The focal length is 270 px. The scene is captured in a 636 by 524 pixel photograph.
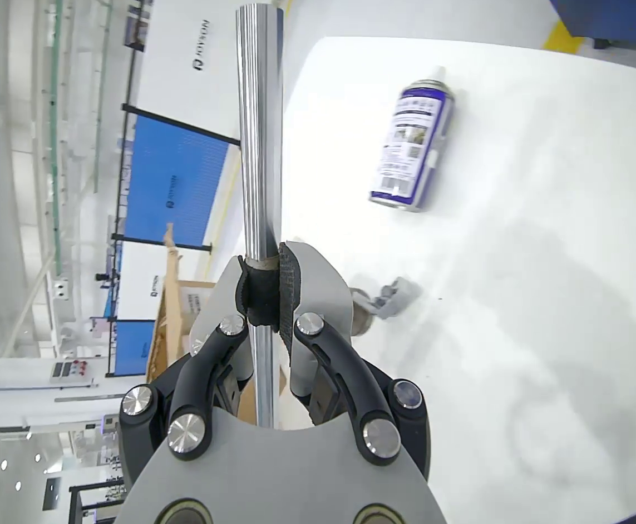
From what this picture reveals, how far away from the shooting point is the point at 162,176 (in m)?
2.597

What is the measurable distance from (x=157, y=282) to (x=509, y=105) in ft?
12.627

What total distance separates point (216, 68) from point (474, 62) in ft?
9.150

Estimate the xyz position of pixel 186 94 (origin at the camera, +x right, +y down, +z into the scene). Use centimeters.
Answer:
(-122.3, -153.1, 225.9)

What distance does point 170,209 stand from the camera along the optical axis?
9.266 ft

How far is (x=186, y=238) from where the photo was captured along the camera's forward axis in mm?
3114

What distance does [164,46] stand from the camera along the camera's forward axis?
78.25 inches

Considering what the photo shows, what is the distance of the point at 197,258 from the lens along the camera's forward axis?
10.959 feet

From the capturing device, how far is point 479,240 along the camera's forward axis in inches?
7.85

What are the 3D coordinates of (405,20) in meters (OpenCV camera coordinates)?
(0.381, -1.044, 1.100)

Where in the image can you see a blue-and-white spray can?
(411, 147)

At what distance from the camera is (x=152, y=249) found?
3.012m

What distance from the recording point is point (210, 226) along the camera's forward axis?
3160mm

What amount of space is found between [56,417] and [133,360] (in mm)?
1317

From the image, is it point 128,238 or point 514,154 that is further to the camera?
point 128,238

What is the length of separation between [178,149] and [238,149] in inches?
23.52

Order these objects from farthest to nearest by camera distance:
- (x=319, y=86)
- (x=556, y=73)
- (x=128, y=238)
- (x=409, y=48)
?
(x=128, y=238), (x=319, y=86), (x=409, y=48), (x=556, y=73)

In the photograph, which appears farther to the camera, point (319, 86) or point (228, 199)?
point (228, 199)
